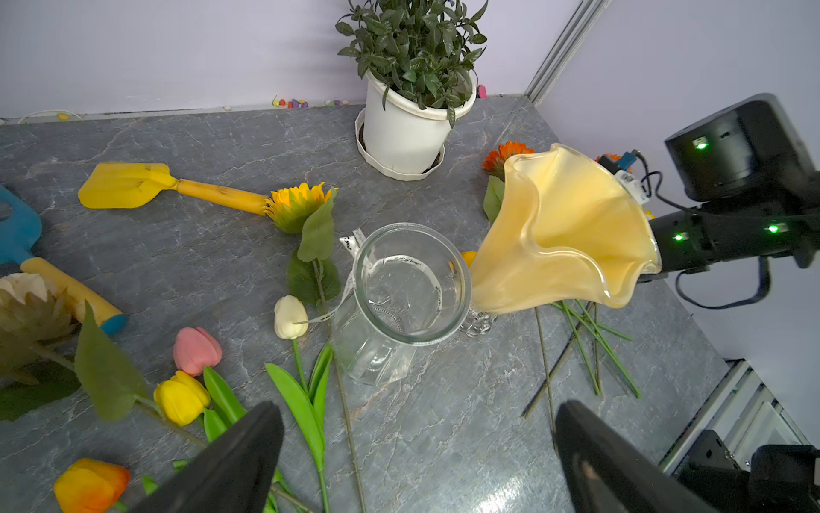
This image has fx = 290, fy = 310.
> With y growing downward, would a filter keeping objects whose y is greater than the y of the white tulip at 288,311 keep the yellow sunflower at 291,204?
no
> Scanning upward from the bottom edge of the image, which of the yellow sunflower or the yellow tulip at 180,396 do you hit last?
the yellow sunflower
